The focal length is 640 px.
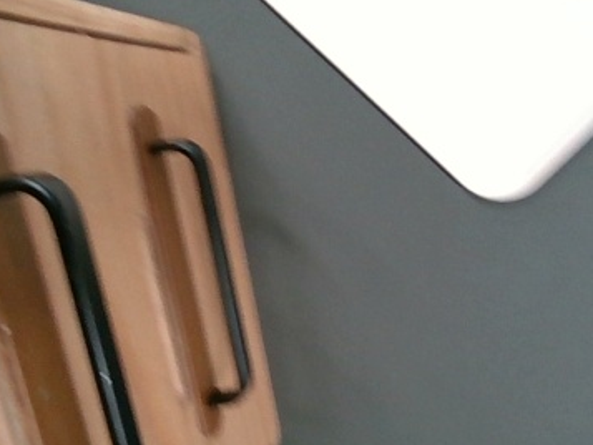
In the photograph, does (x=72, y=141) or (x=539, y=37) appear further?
(x=539, y=37)

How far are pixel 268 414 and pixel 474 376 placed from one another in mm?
170

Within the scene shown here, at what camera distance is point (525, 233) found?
0.466 meters

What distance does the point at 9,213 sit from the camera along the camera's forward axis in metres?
0.261

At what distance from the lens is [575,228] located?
457 mm

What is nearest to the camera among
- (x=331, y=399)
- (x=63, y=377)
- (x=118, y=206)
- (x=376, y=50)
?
(x=63, y=377)

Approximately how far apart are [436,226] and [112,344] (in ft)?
0.942

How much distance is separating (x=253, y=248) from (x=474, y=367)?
20.0 cm

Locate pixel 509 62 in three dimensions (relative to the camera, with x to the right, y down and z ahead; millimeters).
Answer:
(146, -110, 445)

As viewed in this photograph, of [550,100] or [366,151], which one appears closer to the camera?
[550,100]

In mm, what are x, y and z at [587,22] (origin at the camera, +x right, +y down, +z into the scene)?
(193, -133, 428)

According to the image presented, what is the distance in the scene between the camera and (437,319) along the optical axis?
0.495 m

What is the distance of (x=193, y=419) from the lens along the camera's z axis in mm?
385

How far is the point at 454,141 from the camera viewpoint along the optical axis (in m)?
0.463

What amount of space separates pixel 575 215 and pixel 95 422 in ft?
1.148

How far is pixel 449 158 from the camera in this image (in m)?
0.466

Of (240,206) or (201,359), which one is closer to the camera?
(201,359)

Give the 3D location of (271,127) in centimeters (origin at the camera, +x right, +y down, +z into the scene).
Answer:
(-1.9, -7.3, 50.0)

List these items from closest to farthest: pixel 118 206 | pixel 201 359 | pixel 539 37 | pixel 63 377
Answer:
1. pixel 63 377
2. pixel 118 206
3. pixel 201 359
4. pixel 539 37

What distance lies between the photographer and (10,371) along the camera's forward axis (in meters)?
0.246

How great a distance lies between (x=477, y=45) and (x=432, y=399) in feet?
0.895

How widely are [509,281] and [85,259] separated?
1.077 feet

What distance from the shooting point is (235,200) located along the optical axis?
0.518 meters
